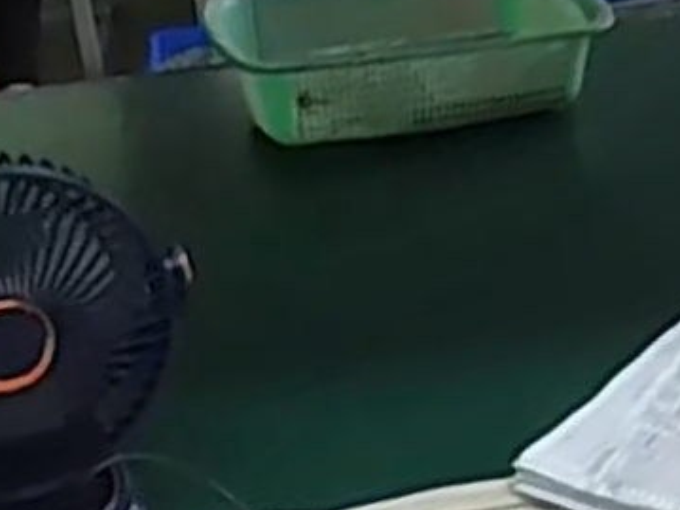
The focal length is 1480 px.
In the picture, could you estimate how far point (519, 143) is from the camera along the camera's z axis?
1.215 metres

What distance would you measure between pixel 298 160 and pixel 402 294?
14.3 cm

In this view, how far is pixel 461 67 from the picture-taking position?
113.7 centimetres

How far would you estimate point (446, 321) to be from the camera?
4.076 ft

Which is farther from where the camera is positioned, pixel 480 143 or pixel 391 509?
pixel 480 143

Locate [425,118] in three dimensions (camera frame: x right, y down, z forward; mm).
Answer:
(67, -107, 1154)

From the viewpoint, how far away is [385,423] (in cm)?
125.4

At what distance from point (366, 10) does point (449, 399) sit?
1.152 feet

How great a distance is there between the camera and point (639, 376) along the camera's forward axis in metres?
0.750

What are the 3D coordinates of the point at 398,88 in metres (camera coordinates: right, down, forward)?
(0.045, -0.129, 1.137)

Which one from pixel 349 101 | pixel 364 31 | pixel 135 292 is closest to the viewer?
pixel 135 292

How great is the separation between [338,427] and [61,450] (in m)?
0.590

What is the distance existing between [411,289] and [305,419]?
0.144 m

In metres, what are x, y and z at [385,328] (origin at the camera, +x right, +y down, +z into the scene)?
(0.039, 0.062, 1.254)

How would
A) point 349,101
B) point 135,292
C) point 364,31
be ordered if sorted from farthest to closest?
point 364,31, point 349,101, point 135,292

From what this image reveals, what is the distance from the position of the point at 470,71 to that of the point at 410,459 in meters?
0.340

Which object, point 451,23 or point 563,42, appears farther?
point 451,23

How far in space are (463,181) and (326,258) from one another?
13.3 cm

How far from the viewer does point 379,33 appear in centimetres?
132.1

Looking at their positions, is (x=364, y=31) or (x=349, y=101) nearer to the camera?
(x=349, y=101)

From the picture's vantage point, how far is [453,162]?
4.027 ft

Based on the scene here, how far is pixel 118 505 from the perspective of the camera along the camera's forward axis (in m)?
0.714

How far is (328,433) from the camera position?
4.159 feet
